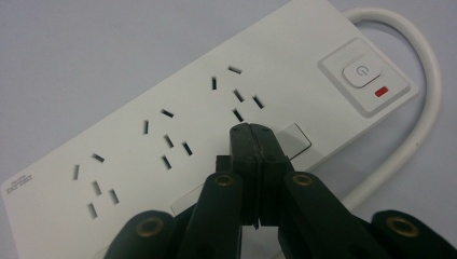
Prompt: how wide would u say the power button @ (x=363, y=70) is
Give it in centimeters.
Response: About 1.3 cm.

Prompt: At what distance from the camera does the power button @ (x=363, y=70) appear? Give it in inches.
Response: About 4.8 in.

